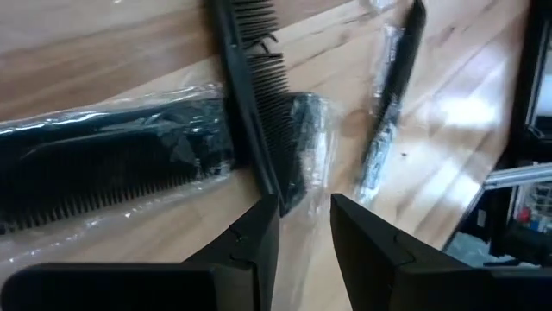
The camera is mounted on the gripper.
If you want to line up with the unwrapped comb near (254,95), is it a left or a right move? In this image, the unwrapped comb near (254,95) sits on the gripper's left.
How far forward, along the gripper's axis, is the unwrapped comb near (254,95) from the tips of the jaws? Along the tool axis, the unwrapped comb near (254,95) sits beyond the tool tip by 1.9 centimeters.
